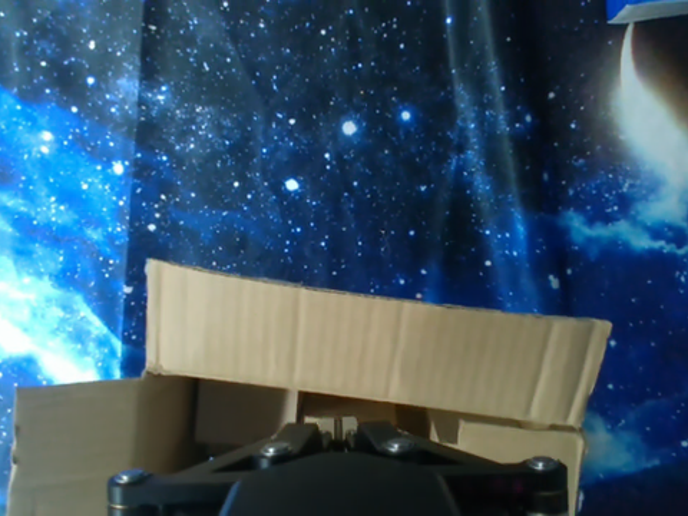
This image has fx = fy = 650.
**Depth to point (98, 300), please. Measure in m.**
0.444

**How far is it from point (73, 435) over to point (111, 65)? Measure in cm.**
24.8

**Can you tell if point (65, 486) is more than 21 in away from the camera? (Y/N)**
N

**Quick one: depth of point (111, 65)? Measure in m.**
0.424

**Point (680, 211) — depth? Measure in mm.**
416

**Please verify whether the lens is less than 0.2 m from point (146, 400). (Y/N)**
N

